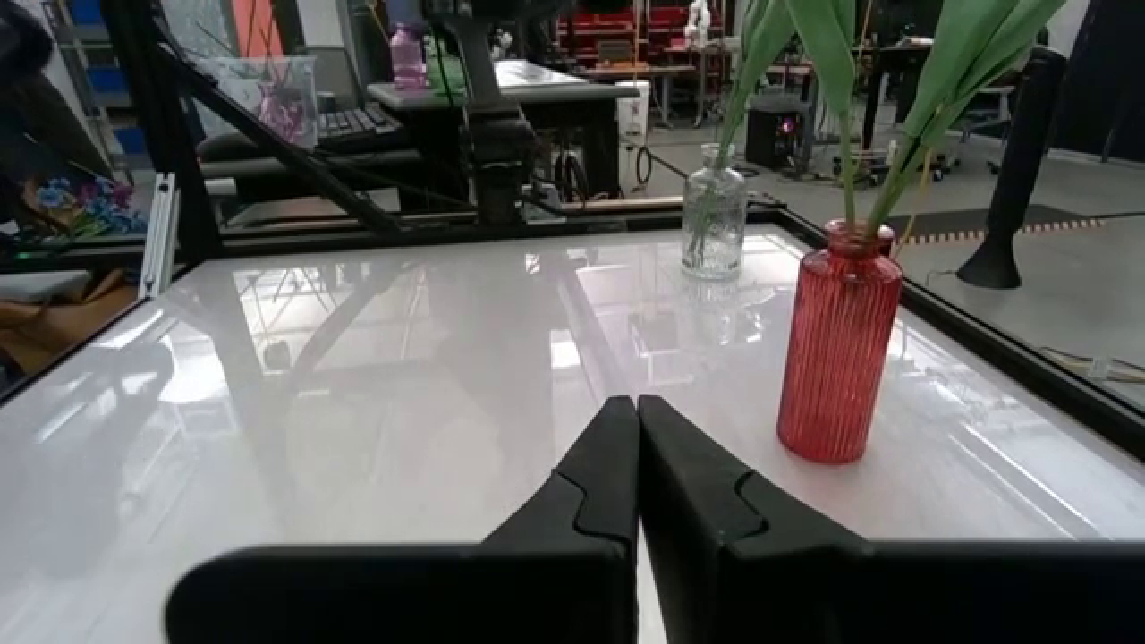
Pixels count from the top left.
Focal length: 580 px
Q: What size is the small red ribbed vase along its longest edge? Roughly is fine. Write numbers in words.
A: fourteen centimetres
Q: How far does the small red ribbed vase lie from the point of view of this shot? Roughly is fine. Write numbers in words.
A: twenty-nine centimetres
